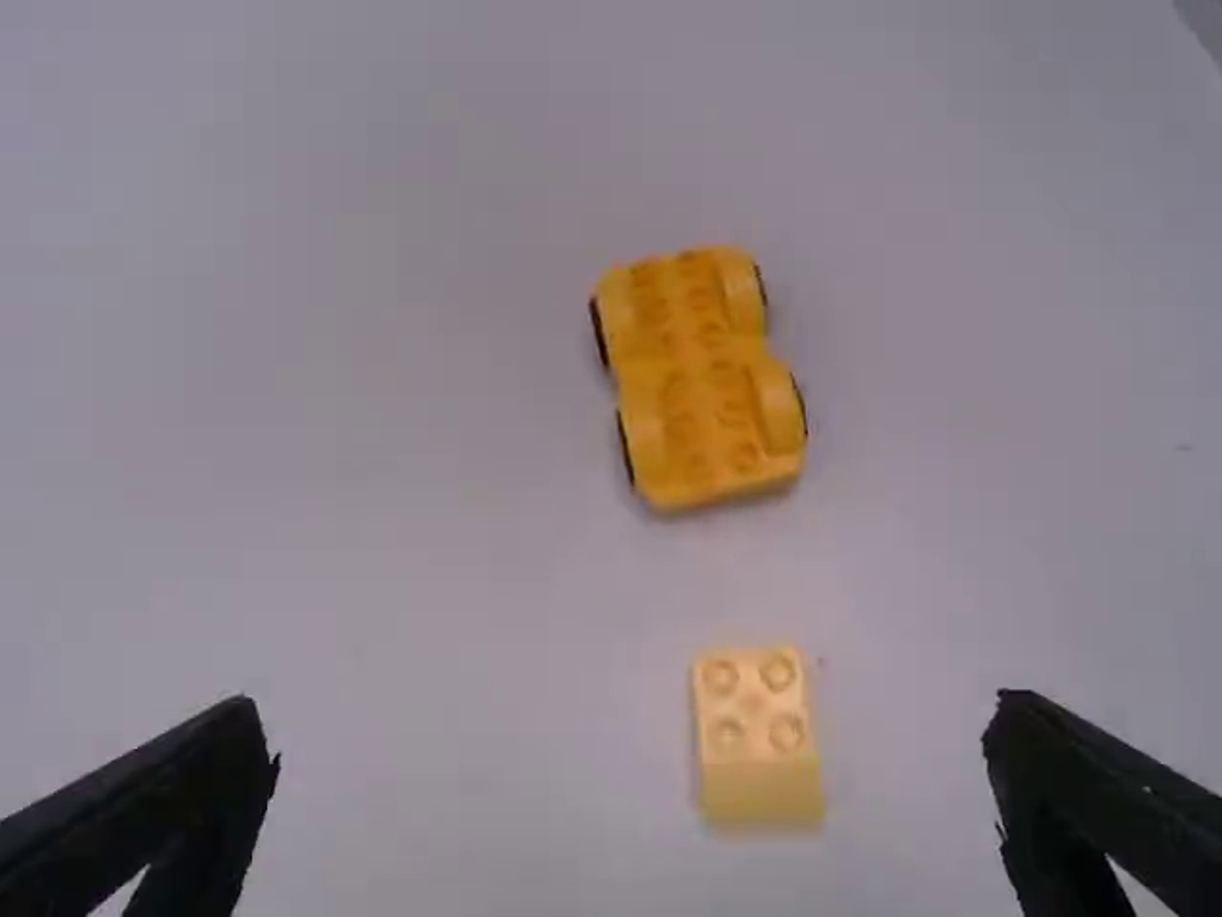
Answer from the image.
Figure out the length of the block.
5.0 cm
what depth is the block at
20.8 cm
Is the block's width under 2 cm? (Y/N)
N
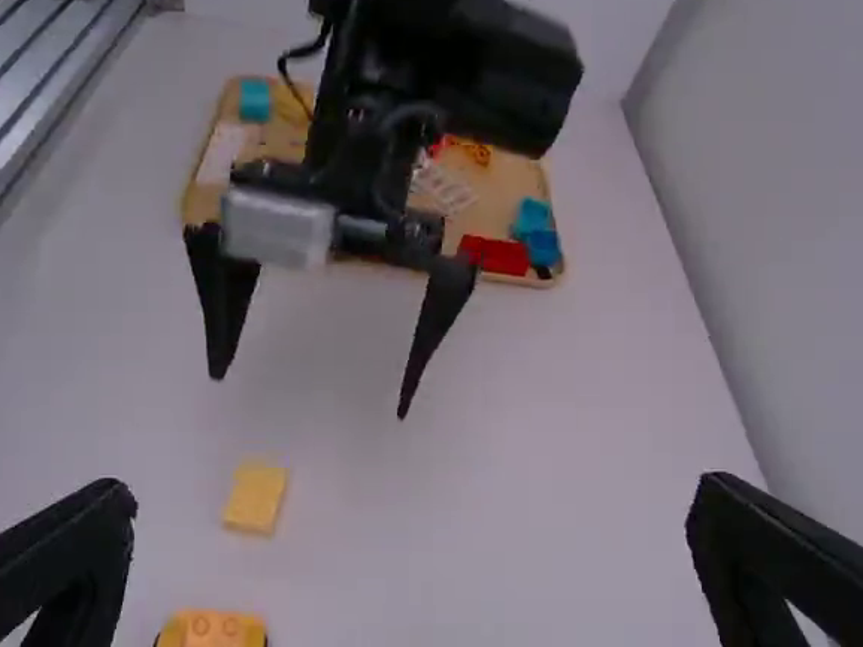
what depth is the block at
38.2 cm
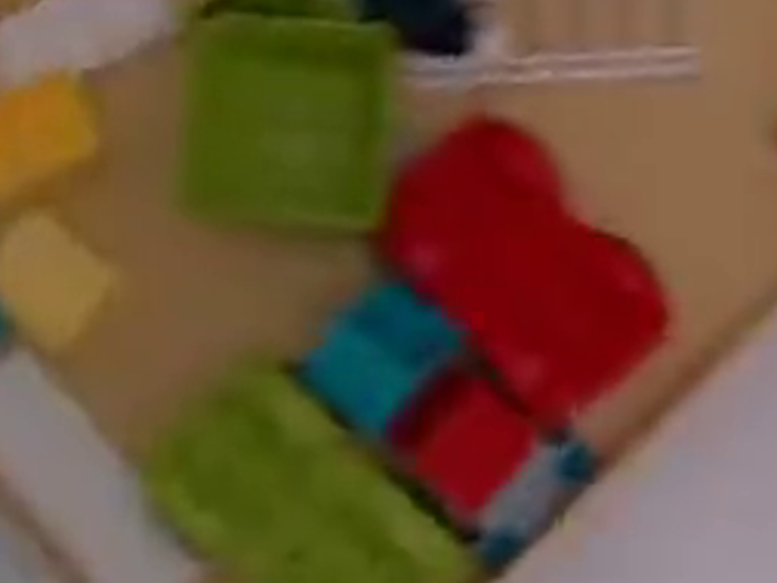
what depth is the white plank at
38.4 cm
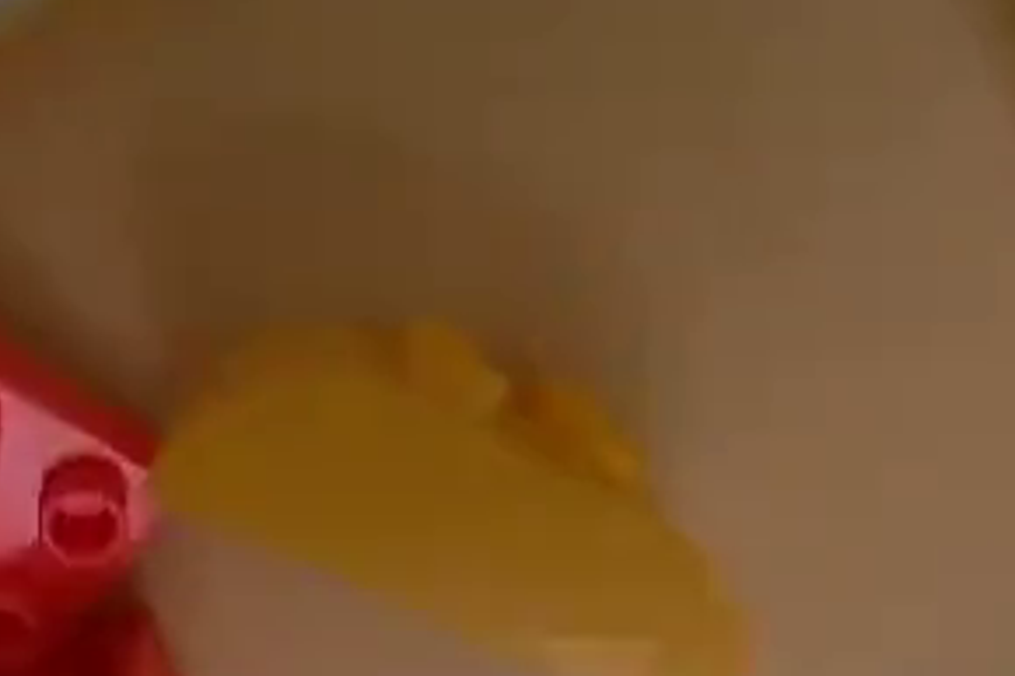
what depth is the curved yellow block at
13.5 cm
